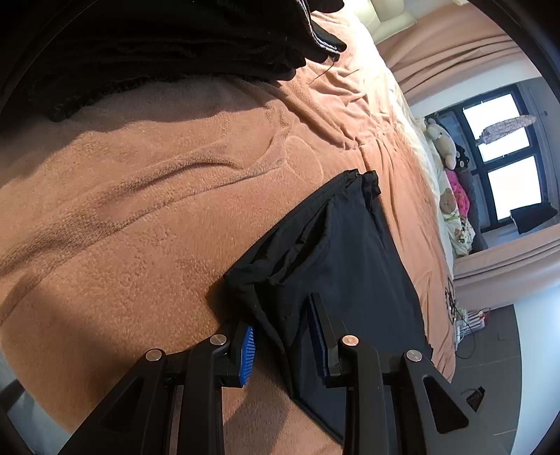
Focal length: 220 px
How far away does pixel x=261, y=409 sit from the point where this was shot? A rough figure will do. Use a full sentence. Seen from the camera, pixel x=261, y=409 lies at a depth of 10 centimetres.
Not the pixel distance, the real one: how far is pixel x=261, y=409 from pixel x=436, y=351? A rough figure will do. Use a full sentence. The real-world distance between pixel x=261, y=409 and pixel x=436, y=351 is approximately 63 centimetres.
How far does pixel x=436, y=351 lie from the point of view of this shot? A rough figure will do. Use a full sentence. Judging by eye, pixel x=436, y=351 is 45 centimetres from the camera.
Which of pixel x=347, y=213 and pixel x=116, y=198 is the camera farther from? Use a full sentence. In this photo, of pixel x=347, y=213 and pixel x=116, y=198, the more distant one is pixel x=347, y=213.
distance camera pixel x=197, y=100
A rough figure will do. Use a full sentence. Pixel x=197, y=100 appears at a camera distance of 12 centimetres.
